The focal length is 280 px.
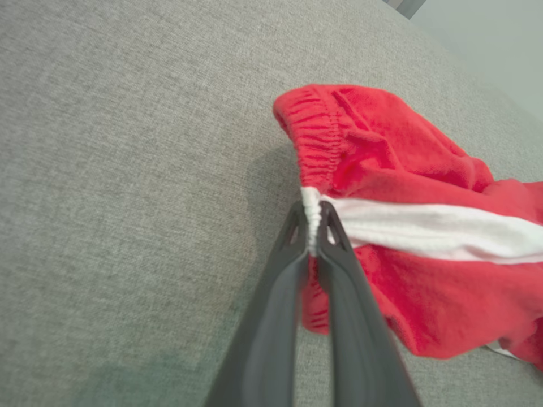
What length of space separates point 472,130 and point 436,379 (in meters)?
0.220

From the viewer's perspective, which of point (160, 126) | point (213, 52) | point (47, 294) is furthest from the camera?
point (213, 52)

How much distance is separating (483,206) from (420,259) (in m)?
0.041

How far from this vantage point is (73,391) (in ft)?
0.318

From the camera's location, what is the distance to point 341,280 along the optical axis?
0.231 ft

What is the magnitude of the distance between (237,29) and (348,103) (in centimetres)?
10.8

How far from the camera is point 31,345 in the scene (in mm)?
96

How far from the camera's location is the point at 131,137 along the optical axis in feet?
0.408

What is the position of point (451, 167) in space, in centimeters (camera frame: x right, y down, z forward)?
(8.2, -1.6, 11.7)

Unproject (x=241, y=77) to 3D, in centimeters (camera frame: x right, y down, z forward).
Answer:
(-1.7, -7.1, 15.6)

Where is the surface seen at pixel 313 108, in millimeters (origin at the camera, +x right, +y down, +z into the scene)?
(16, -35, 100)

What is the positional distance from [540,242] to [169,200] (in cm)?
17.5

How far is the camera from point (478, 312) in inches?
3.91

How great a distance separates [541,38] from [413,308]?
0.837 m

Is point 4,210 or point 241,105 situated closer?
point 4,210

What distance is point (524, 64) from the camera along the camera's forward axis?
0.600m

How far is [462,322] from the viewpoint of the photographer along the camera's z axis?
98 mm

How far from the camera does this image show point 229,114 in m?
0.145

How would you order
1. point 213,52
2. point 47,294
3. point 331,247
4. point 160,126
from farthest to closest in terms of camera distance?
point 213,52 → point 160,126 → point 47,294 → point 331,247

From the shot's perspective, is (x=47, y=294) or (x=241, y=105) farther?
(x=241, y=105)

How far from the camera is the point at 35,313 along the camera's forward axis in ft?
0.323

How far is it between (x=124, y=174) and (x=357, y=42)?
207 mm

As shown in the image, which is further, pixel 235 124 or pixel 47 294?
pixel 235 124
